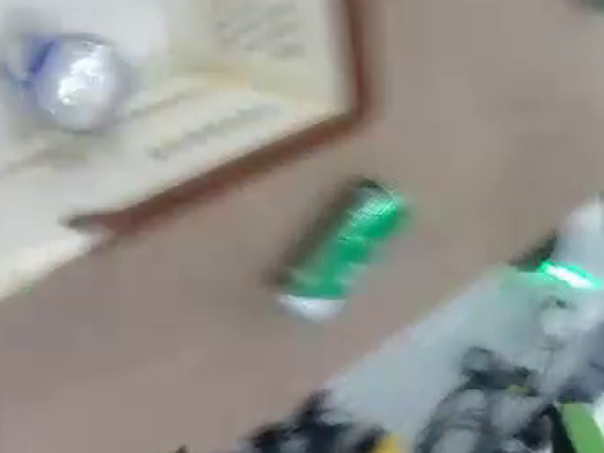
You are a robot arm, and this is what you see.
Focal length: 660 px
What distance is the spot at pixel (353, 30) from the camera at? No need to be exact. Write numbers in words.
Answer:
Thirty-two centimetres.
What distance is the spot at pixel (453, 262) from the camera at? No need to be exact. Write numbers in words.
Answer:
Seventy-nine centimetres.
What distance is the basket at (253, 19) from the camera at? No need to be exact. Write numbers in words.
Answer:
Thirty-eight centimetres.
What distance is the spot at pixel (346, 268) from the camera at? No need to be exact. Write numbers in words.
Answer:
Sixty centimetres.
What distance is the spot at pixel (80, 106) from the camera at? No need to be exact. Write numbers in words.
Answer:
Thirty-one centimetres.
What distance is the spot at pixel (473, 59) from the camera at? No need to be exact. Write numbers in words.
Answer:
Seventy-one centimetres.
